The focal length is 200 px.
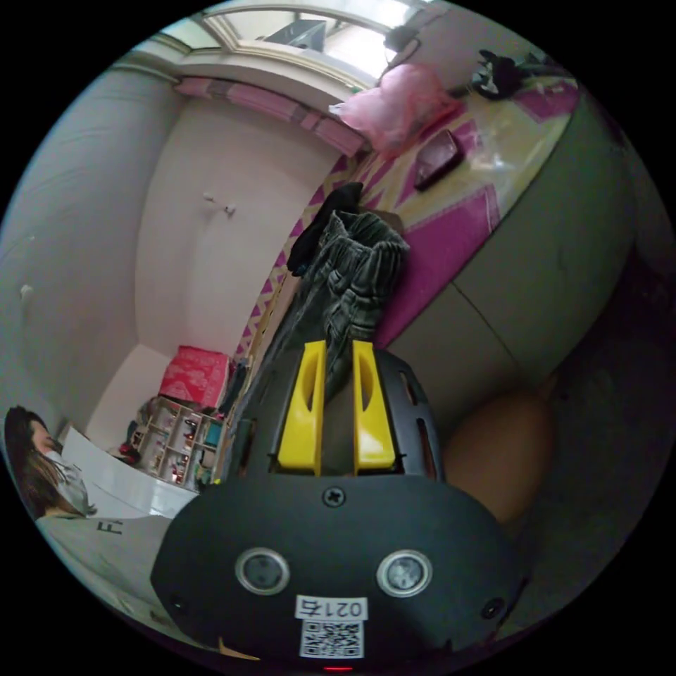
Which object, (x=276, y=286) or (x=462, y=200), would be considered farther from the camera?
(x=276, y=286)

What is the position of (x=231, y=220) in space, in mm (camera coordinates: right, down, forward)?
(-1216, -1370, 1779)

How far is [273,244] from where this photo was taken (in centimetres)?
204.9

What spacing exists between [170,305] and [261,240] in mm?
1851

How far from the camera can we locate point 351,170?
5.147ft

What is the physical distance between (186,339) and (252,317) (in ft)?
4.649

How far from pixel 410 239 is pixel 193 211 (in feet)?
8.488

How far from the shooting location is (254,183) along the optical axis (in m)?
1.558

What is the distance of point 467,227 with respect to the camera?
0.195 metres

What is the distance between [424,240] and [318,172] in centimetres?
207.8

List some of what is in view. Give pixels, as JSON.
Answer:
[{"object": "pink bag", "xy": [401, 101]}, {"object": "knee", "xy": [499, 454]}, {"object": "jeans", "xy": [356, 271]}, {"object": "black garment", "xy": [320, 225]}]

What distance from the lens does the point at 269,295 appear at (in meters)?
2.444

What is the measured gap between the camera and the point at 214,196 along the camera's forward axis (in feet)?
5.111

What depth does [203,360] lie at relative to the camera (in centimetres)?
292.9

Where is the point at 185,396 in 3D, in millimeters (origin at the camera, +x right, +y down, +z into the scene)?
(-2415, 822, 2493)

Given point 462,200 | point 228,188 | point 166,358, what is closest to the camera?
point 462,200

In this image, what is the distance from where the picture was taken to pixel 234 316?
2652 mm

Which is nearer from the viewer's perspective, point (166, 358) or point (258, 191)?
point (258, 191)
